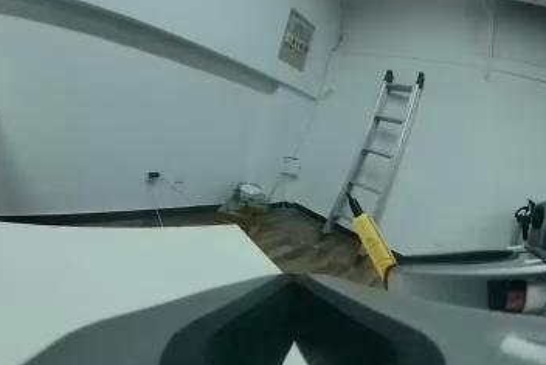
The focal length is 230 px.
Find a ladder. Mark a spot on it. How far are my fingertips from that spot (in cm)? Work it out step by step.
Where the fingertips would meet: at (307, 264), depth ≈ 11.0 cm
Ladder: at (390, 89), depth ≈ 227.0 cm
Ahead = object depth - fingertip depth = 227.0 - 11.0 = 216.0 cm
Right of the fingertips ≈ 101.4 cm
Down from the fingertips ≈ -75.5 cm
Distance = sqrt(ahead^2 + right^2 + down^2) = sqrt(216.0^2 + 101.4^2 + (-75.5)^2) = 250.3 cm
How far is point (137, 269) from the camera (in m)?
0.354
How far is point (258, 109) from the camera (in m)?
2.331
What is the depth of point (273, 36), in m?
2.075
